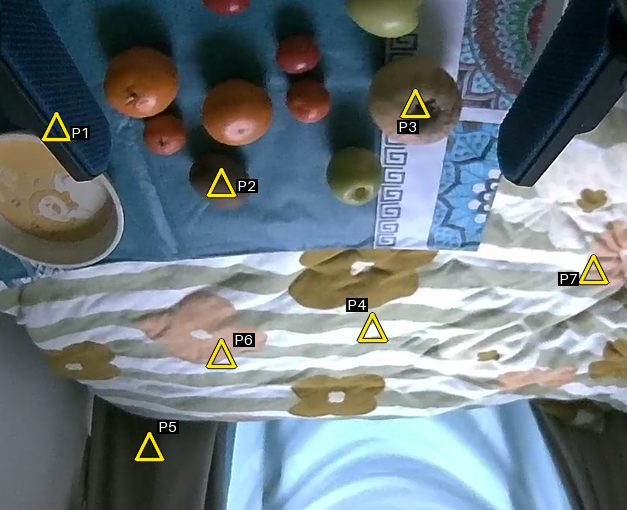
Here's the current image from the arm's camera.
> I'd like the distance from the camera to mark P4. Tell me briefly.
Its depth is about 101.4 centimeters.
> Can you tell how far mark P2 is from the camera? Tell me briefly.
Mark P2 sits about 41.2 centimeters away.
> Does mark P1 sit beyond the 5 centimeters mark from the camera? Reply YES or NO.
YES
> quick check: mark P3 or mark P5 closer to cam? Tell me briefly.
Looks like mark P3.
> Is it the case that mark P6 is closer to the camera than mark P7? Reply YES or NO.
NO
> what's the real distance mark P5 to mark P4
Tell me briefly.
That's roughly 101.0 centimeters.
